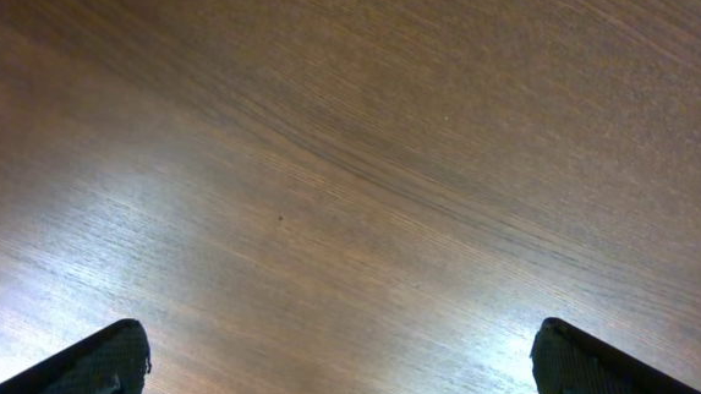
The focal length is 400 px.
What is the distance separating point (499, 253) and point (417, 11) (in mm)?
192

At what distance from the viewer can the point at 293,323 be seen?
35.3 centimetres

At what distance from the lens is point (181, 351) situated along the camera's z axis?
373mm

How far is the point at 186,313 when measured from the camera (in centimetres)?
35.9

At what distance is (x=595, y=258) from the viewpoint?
0.312 meters

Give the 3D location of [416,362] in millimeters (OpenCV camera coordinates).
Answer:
(59, 149, 357)

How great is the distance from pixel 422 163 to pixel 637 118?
0.496 feet

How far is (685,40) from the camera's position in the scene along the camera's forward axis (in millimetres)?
259

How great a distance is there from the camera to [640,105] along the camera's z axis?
0.898ft

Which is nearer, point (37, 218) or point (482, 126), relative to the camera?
point (482, 126)

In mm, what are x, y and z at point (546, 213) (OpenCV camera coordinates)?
(149, 13, 303)

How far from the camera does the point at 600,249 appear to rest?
1.015 feet

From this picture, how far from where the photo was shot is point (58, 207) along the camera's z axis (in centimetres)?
33.3

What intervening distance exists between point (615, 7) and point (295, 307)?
12.74 inches

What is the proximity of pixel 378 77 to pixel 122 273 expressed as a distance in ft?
0.914

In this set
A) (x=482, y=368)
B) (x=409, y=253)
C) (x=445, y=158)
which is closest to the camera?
(x=445, y=158)

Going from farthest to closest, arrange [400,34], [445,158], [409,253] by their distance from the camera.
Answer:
[409,253]
[445,158]
[400,34]

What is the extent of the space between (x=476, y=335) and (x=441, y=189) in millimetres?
138

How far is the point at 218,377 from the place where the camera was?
1.248 ft

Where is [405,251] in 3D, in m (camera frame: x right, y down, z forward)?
(0.044, 0.044, 0.322)

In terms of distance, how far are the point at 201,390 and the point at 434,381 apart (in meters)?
0.227
